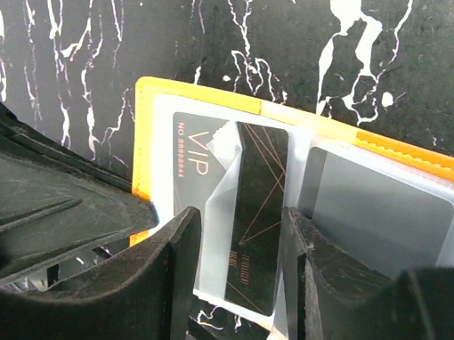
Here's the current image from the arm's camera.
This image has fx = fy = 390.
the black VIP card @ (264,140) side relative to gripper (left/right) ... right
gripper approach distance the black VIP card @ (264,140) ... 2cm
